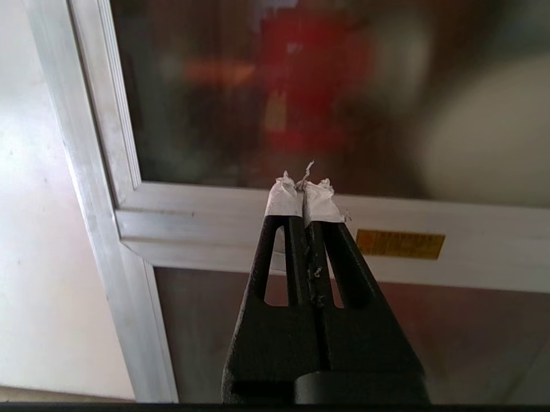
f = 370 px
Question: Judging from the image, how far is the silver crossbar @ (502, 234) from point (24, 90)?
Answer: The silver crossbar @ (502, 234) and point (24, 90) sit about 27.0 inches from each other.

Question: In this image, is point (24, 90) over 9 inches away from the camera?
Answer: yes

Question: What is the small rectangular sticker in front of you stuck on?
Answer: The silver metal crossbar

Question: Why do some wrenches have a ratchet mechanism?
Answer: A ratchet lets you keep turning a fastener one way without lifting the wrench off and repositioning it.

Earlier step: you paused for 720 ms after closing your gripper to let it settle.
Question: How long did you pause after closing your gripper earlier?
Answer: I paused for 720 ms.

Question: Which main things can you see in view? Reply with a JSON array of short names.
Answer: ["black gripper fingers", "white wrapping on fingertips", "silver metal frame", "yellow label", "dark glossy panels", "blurry red shape", "white surface on the left"]

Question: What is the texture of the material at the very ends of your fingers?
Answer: It looks crumpled and ragged, with loose frayed bits at the top.

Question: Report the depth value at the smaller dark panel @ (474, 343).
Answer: Relative to the camera, the smaller dark panel @ (474, 343) sits at a depth of 18.8 inches.

